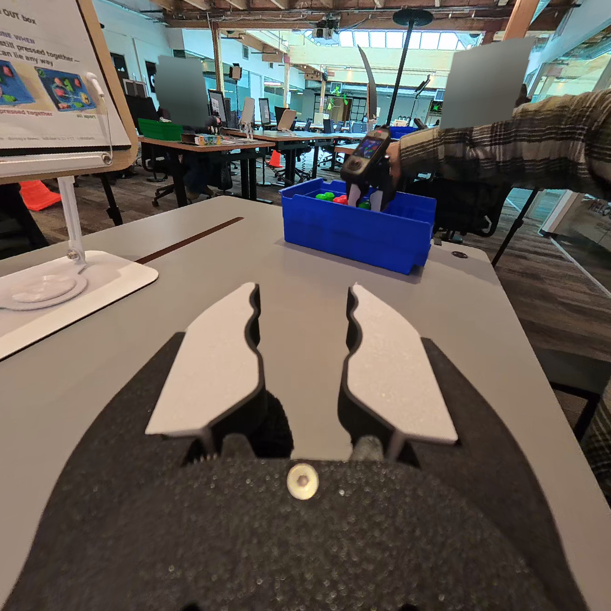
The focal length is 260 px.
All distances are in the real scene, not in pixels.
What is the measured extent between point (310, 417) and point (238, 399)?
0.18m

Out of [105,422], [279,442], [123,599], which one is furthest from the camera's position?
[279,442]

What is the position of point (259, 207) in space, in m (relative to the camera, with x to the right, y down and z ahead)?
(-0.134, -0.288, 0.748)

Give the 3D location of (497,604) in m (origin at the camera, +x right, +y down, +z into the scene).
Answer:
(0.028, 0.043, 0.037)

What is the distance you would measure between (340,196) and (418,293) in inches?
12.04

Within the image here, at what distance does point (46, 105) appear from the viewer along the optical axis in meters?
0.27

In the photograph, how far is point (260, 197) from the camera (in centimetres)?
360.5

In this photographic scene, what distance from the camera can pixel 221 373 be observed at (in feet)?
0.25

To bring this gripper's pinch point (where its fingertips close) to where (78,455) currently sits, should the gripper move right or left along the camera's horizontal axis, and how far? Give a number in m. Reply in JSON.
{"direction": "left", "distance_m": 0.049}

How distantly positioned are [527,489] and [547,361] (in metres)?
0.46

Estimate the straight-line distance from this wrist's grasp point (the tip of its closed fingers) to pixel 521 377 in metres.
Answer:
0.30

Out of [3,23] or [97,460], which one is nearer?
[97,460]

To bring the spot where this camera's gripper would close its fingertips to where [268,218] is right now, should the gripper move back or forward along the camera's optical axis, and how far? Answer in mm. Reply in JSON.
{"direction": "forward", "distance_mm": 525}

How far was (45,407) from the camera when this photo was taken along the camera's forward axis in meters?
0.21

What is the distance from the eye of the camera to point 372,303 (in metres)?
0.11

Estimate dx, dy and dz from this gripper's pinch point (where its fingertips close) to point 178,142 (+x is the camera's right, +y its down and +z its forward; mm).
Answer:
(-1043, -1330, 1966)

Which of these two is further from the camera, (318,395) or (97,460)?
(318,395)

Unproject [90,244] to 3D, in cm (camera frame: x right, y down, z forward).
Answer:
(-38.6, -10.9, 46.1)

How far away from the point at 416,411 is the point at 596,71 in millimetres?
6193

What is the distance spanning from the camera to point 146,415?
6.4 centimetres

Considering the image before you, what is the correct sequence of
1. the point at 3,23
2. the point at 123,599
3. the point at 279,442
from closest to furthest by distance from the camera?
the point at 123,599, the point at 279,442, the point at 3,23

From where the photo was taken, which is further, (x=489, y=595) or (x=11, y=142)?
(x=11, y=142)

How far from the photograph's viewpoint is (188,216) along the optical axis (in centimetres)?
62.7

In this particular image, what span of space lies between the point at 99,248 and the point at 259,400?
1.756ft

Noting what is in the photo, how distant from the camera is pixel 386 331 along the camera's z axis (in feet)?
0.31

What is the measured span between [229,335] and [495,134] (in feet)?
1.88

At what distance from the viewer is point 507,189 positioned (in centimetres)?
165.5
